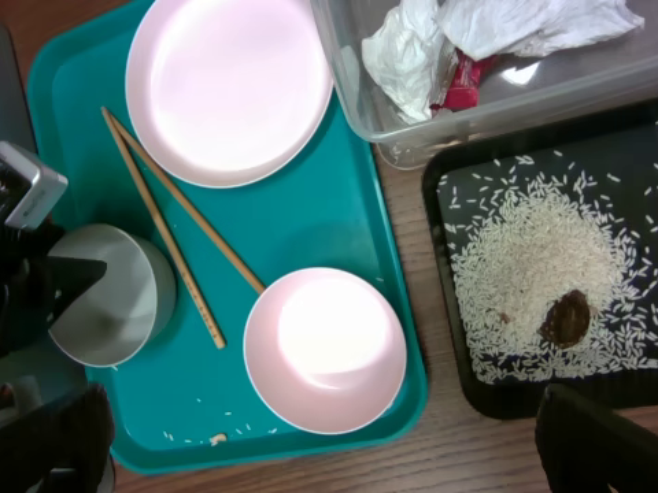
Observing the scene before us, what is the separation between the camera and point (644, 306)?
12.01 inches

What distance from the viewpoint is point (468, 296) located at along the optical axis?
1.094ft

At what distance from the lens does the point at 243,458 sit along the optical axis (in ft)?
1.22

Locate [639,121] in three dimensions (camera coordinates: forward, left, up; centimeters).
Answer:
(30.2, -21.1, 8.5)

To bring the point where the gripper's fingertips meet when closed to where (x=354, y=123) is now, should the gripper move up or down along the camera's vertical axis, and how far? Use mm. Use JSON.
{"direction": "up", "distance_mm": 104}

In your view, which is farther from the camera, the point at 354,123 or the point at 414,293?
the point at 414,293

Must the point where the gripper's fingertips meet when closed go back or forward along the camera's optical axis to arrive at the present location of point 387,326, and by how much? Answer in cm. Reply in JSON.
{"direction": "forward", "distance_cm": 24.3}

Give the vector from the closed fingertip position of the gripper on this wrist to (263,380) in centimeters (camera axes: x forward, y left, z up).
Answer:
(23.9, 4.7, -6.6)

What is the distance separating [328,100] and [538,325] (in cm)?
22.7

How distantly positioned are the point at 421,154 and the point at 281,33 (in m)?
0.15

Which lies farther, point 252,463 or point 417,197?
point 252,463

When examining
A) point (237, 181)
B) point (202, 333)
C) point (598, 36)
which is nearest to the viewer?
point (598, 36)

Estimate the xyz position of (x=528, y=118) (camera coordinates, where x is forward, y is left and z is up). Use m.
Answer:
(0.261, -0.117, 0.075)

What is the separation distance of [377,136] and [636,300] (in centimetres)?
21.6

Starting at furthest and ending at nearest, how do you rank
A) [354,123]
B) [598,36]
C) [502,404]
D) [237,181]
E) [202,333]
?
1. [202,333]
2. [237,181]
3. [502,404]
4. [598,36]
5. [354,123]

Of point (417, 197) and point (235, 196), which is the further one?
point (235, 196)

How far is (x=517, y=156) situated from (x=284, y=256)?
19.4 centimetres

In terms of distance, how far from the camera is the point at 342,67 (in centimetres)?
25.5

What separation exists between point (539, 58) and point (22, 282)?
0.37 m

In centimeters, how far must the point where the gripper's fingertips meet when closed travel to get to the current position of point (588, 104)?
24.9

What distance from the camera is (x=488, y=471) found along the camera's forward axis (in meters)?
0.34

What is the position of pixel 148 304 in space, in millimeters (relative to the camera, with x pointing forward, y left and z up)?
(398, 162, -52)

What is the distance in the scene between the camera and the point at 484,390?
0.33m

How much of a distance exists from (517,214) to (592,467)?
26.9 centimetres

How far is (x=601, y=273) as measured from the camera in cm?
31.0

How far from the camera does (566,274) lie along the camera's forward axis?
1.030 ft

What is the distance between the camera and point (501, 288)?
32.6 cm
